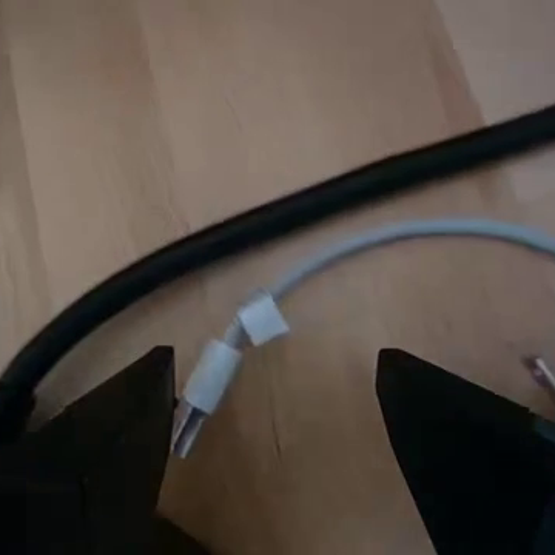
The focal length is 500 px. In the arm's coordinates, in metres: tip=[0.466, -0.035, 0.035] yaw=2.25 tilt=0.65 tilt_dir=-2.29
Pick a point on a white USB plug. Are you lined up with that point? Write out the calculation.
White USB plug: pixel (204, 384)
Going straight down, the gripper lands at: (278, 381)
Error right in the image ≈ -0.018 m
Error up in the image ≈ -0.001 m
Image right, in the arm's axes = (cos(yaw), sin(yaw)) = (cos(2.25), sin(2.25)) = (-0.628, 0.778)
Image up, in the arm's axes = (-sin(yaw), cos(yaw)) = (-0.778, -0.628)
Move = error right × image right + error up × image up = -0.018 × (-0.628, 0.778) + (-0.001) × (-0.778, -0.628) = (0.012, -0.013) m
New position = tip + move = (0.466, -0.035) + (0.012, -0.013) = (0.478, -0.048) m
Distance to move = √(0.012² + (-0.013)²) = 0.018 m
Lined up (within 0.02 m)? 0.018 < 0.02, so yes
